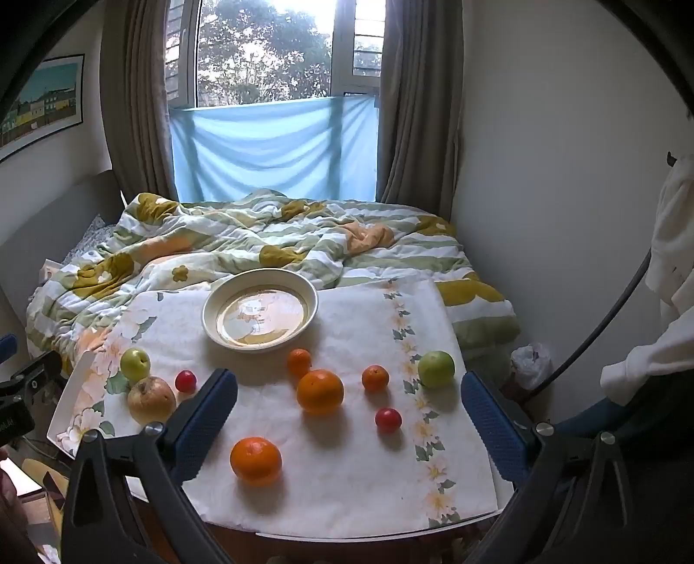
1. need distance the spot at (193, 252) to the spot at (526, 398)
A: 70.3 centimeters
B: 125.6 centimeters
B
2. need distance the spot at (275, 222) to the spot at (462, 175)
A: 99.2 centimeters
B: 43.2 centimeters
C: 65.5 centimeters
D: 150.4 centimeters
A
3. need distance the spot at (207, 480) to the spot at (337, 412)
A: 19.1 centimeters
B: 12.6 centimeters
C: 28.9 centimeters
A
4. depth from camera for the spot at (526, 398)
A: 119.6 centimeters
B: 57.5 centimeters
B
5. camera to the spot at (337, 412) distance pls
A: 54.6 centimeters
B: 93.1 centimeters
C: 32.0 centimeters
C
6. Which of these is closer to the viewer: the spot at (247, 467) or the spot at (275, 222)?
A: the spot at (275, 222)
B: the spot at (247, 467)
B
